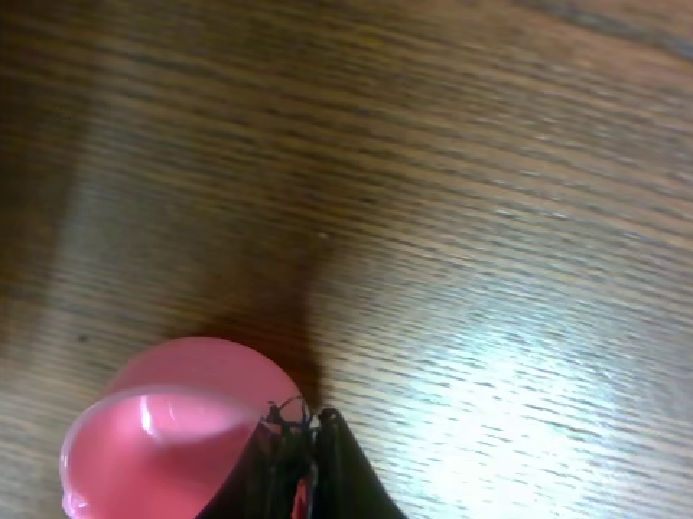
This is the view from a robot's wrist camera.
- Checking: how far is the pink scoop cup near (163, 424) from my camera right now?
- 10.2cm
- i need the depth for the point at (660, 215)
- 9.0cm
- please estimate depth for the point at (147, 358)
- 9.7cm
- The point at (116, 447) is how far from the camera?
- 10.1cm
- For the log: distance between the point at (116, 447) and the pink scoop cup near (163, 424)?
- 1.2cm
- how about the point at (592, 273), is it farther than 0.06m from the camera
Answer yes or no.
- Yes
